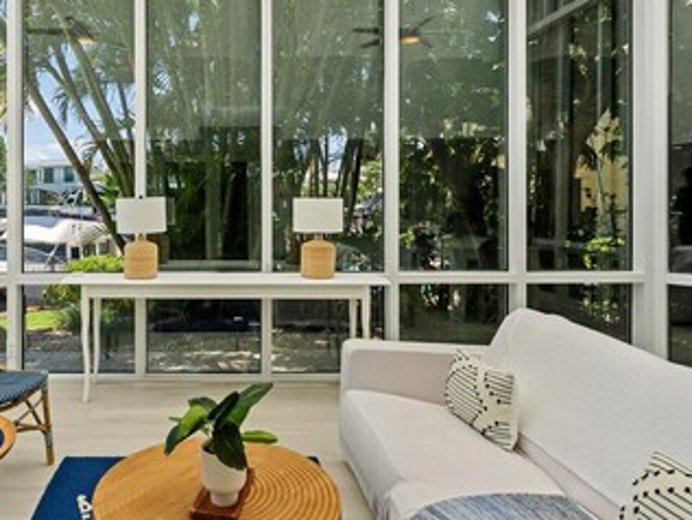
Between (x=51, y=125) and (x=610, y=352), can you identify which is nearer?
(x=610, y=352)

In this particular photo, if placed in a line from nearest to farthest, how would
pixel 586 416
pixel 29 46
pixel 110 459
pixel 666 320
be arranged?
pixel 586 416 < pixel 110 459 < pixel 29 46 < pixel 666 320

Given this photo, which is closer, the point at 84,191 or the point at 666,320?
the point at 84,191

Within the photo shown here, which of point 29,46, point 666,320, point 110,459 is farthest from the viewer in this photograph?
point 666,320

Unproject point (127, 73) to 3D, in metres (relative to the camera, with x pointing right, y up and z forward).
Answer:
(-1.70, 1.46, 3.92)

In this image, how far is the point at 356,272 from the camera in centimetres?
450

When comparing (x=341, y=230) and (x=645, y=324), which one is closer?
(x=341, y=230)

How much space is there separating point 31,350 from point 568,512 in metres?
3.66

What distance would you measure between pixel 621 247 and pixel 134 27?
4.16 m

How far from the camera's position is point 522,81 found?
4589 mm

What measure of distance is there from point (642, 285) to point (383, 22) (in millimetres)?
2827

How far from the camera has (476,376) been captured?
2.77 m

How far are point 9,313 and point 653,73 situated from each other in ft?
17.3

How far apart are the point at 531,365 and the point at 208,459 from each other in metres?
1.64

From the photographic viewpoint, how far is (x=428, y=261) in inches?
183

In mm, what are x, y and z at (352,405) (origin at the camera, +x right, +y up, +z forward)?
(-15, -678, 2838)

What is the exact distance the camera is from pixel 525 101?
4.62 m

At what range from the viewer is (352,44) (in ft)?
14.2

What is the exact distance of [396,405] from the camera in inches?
112

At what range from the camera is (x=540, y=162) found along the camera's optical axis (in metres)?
4.76

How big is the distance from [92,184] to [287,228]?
61.7 inches

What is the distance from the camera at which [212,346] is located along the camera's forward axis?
4344mm

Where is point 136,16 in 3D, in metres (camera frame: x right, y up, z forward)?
(-1.61, 1.88, 3.84)
